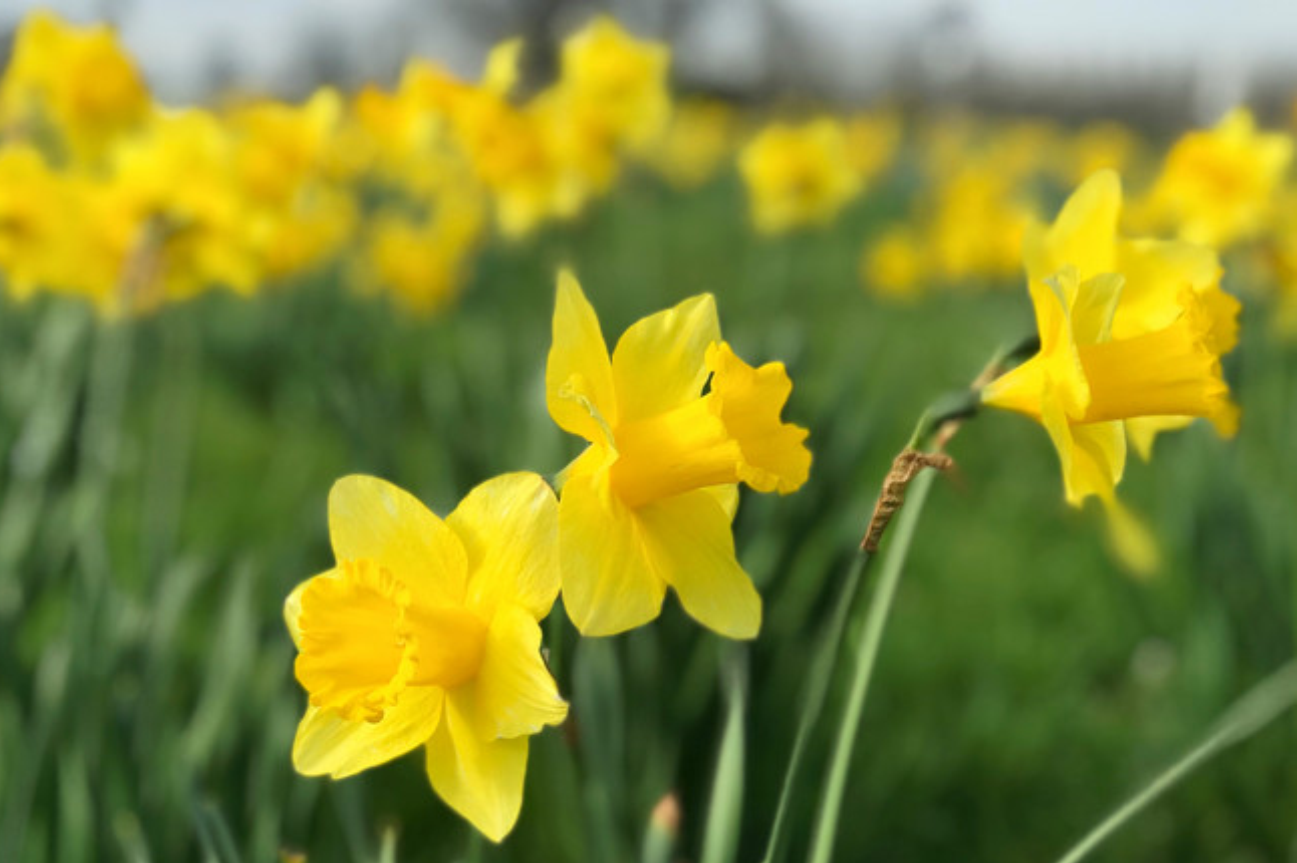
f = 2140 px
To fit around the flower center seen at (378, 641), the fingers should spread 4 cm.
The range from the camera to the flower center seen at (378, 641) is 54 cm.
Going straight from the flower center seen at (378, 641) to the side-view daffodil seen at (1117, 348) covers 20 cm.
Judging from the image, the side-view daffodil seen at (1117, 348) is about 10 cm long.
